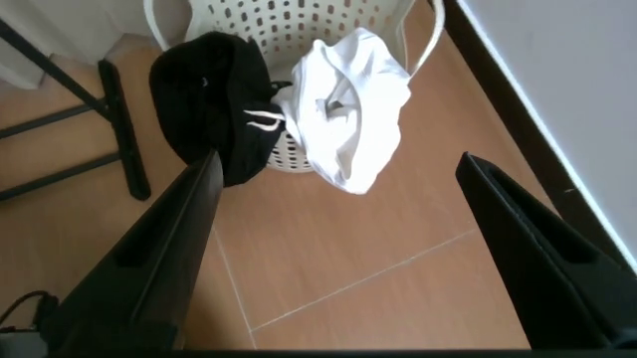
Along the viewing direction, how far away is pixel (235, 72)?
roughly 0.464 m
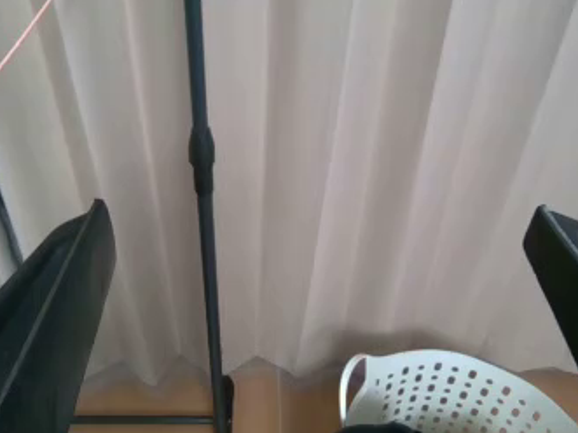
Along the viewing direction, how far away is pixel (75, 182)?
roughly 1.058 m
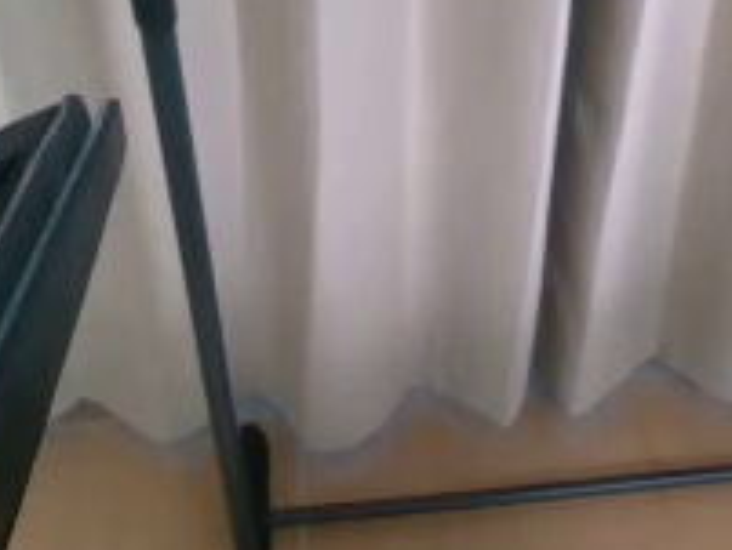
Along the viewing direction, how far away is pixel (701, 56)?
roughly 1.080 m
